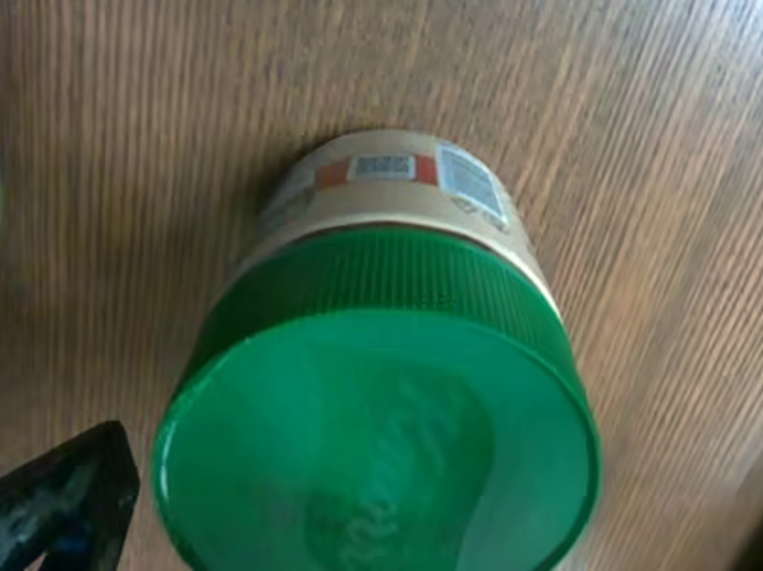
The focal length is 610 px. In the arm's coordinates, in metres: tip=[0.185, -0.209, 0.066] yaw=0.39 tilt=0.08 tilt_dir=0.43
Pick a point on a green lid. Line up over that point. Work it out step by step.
Green lid: at (380, 440)
Spot straight below the gripper: (459, 454)
Gap right in the picture ≈ -0.012 m
Gap up in the picture ≈ 0.008 m
Picture right, in the arm's axes = (cos(yaw), sin(yaw)) = (cos(0.39), sin(0.39)) = (0.925, 0.380)
Picture up, in the arm's axes = (-sin(yaw), cos(yaw)) = (-0.380, 0.925)
Move = gap right · picture right + gap up · picture up = -0.012 · (0.925, 0.380) + 0.008 · (-0.380, 0.925) = (-0.014, 0.003) m
New position = tip + move = (0.185, -0.209) + (-0.014, 0.003) = (0.171, -0.206) m
Distance to move = √((-0.014)² + 0.003²) = 0.014 m
Lined up before moving (within 0.02 m)? 0.014 < 0.02, so yes
